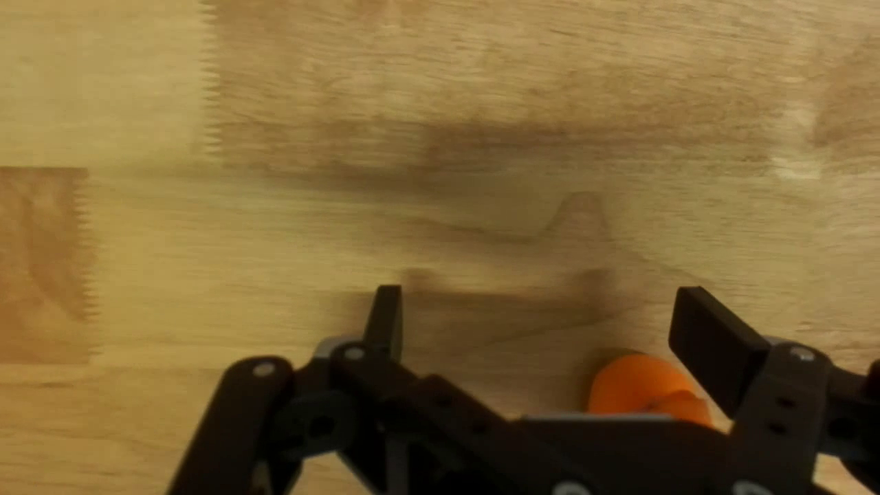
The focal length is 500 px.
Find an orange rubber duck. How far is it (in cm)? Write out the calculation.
Location: (636, 388)
Endpoints: (593, 380), (696, 393)
Apparent size = √((696 − 593)² + (393 − 380)²) = 104 px
True size ≈ 3.7 cm
Depth = focal length × true size ÷ apparent size = 500 × 3.7 ÷ 104 = 17.8 cm
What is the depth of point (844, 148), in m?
0.180
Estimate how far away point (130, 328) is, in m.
0.199
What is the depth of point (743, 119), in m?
0.179
